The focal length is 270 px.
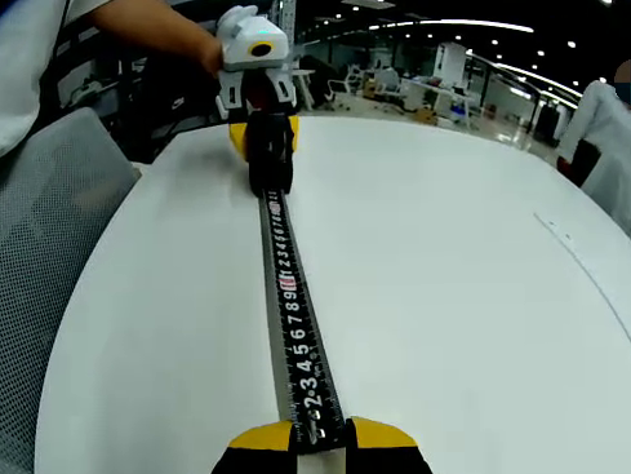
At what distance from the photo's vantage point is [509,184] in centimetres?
37.6

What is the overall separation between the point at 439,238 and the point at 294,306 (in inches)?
6.03

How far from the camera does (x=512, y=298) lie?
182 millimetres

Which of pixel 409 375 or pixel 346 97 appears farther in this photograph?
pixel 346 97

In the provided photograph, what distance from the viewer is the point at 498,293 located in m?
0.186

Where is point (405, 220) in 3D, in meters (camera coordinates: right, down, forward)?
(0.087, -0.018, 0.256)

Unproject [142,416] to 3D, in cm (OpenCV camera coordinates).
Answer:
(-10.0, 9.5, 10.6)

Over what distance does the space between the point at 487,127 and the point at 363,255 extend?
5061mm

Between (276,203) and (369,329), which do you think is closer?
(369,329)

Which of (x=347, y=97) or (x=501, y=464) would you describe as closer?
(x=501, y=464)

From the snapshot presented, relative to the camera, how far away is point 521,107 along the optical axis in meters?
3.848

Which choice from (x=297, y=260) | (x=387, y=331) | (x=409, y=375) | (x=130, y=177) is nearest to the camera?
(x=409, y=375)

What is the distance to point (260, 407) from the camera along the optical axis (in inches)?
4.70

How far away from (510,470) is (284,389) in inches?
5.69

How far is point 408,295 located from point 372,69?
5494 mm

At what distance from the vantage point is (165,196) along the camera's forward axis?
291mm

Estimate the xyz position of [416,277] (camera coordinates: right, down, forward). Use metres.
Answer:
(0.077, 0.029, 0.197)

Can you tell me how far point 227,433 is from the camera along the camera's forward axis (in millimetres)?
106

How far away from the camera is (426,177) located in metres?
0.342

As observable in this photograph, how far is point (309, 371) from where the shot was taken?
0.418 ft

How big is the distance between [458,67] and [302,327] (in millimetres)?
5904

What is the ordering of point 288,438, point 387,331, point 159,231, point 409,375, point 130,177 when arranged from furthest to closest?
point 130,177, point 159,231, point 387,331, point 409,375, point 288,438

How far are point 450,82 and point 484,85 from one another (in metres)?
0.693
